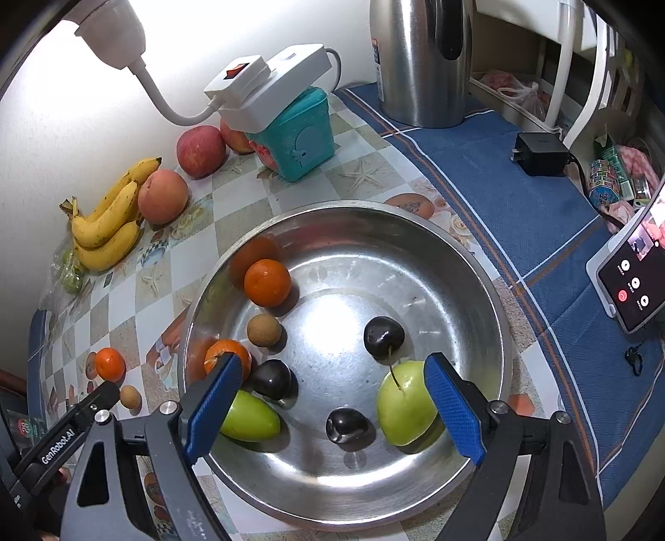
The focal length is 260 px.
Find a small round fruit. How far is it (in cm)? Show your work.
Location: (266, 279)
Endpoints: (267, 259), (267, 307)
Size in pixels = 307 − 259 = 48 px
Real size ≈ 3.6 cm
Depth = focal length × real size / size in pixels = 260 × 3.6 / 48 = 19.5 cm
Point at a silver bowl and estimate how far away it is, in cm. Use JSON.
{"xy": [358, 261], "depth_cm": 20.5}
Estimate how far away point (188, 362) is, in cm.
17.0
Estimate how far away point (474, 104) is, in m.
0.279
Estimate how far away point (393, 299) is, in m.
0.189
